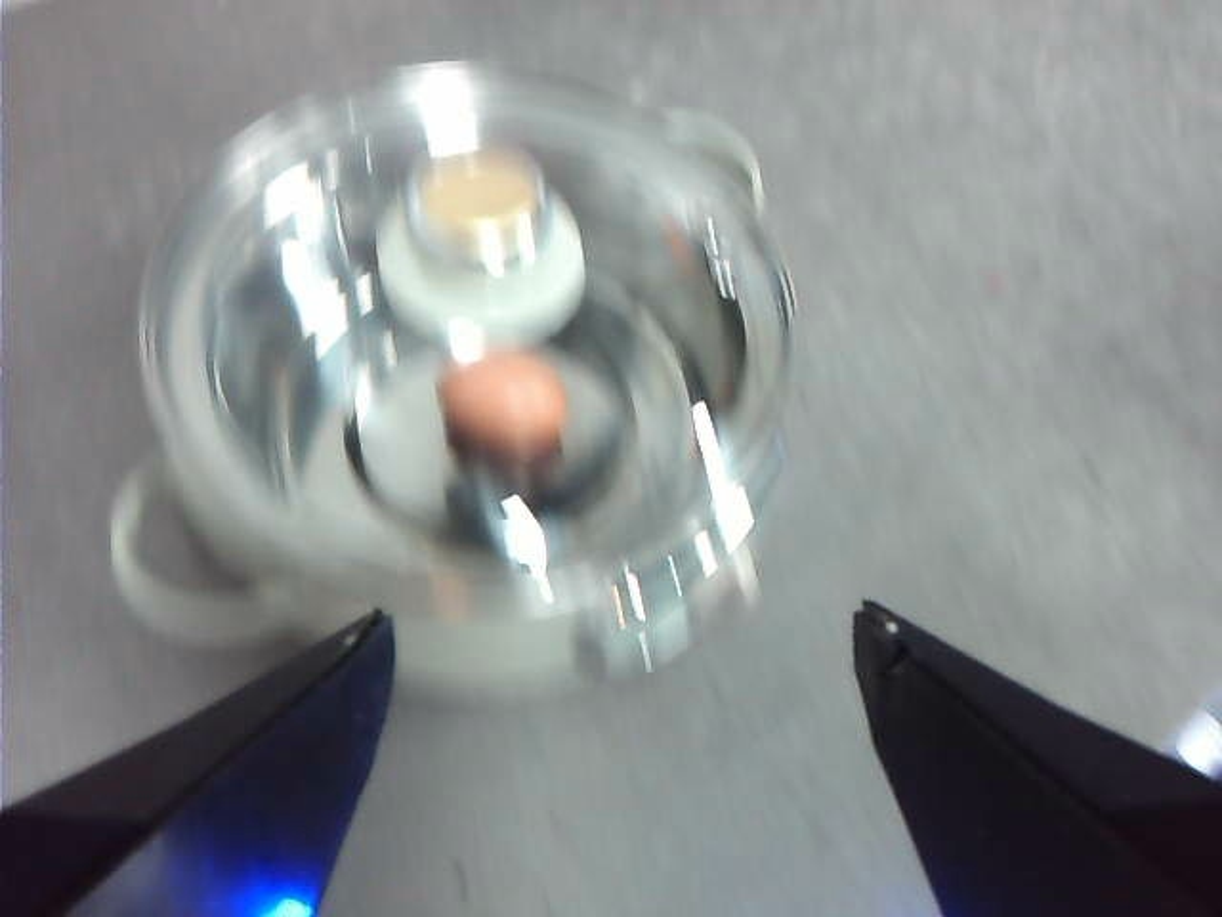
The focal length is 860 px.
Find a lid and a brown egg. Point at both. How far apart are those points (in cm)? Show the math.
Lid: pixel (468, 310), depth ≈ 28.9 cm
Brown egg: pixel (503, 402), depth ≈ 39.1 cm
Gap in the image plane ≈ 2.4 cm
Depth gap = 39.1 − 28.9 = 10.2 cm
Distance = √(gap in the image plane² + depth gap²) = √(2.4² + 10.2²) = 10.5 cm
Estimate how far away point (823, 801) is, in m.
0.392
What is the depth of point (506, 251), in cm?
27.9
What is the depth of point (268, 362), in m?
0.358
